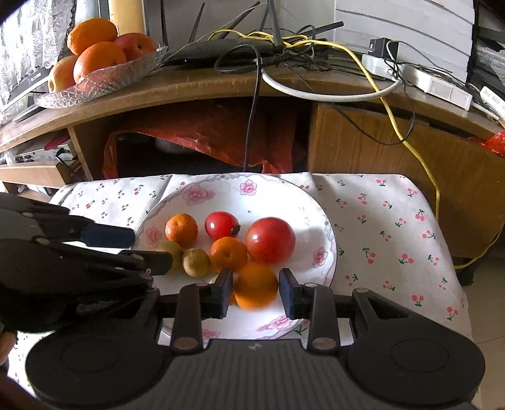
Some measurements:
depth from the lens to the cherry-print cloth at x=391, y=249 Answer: Looks like 20.7 cm.
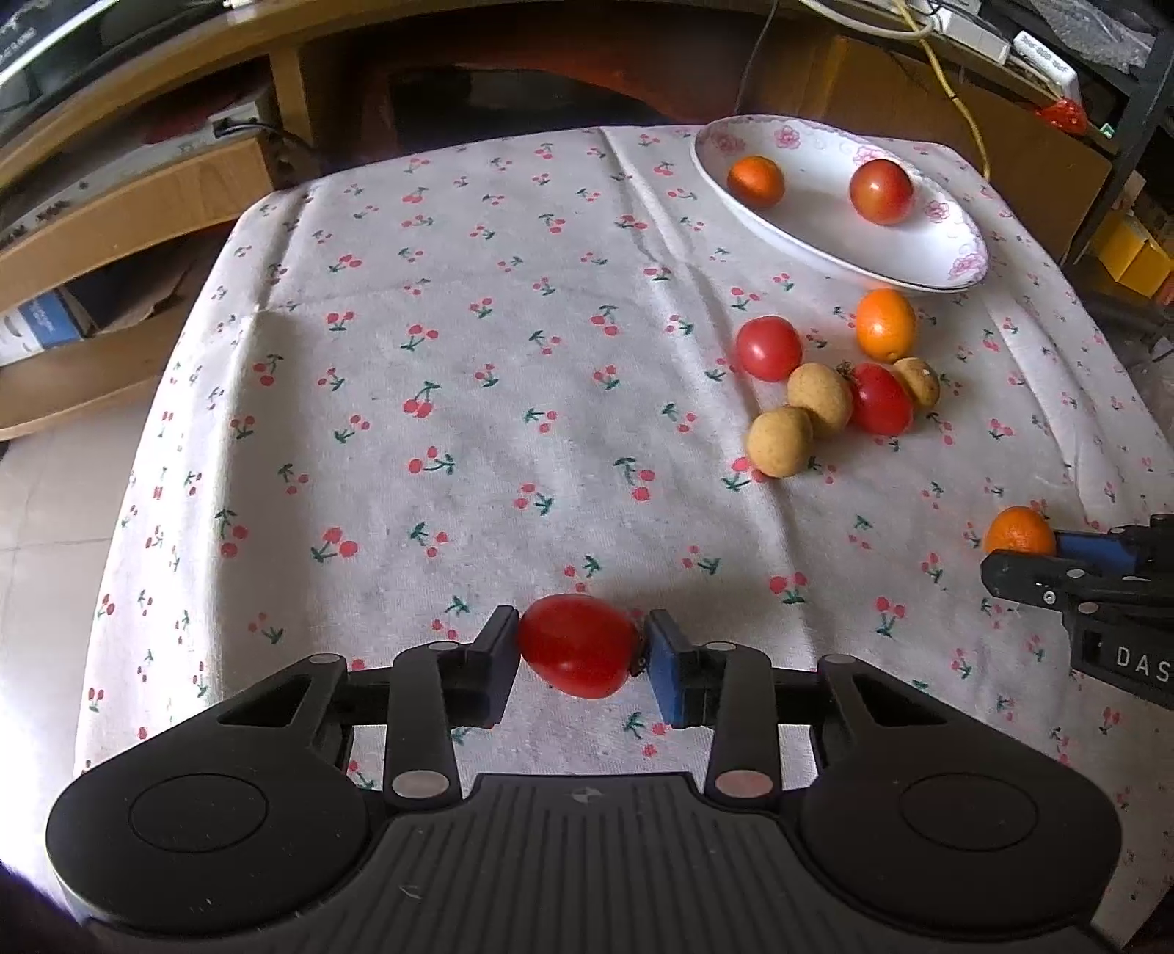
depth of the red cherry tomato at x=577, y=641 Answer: Looks like 13.5 cm.
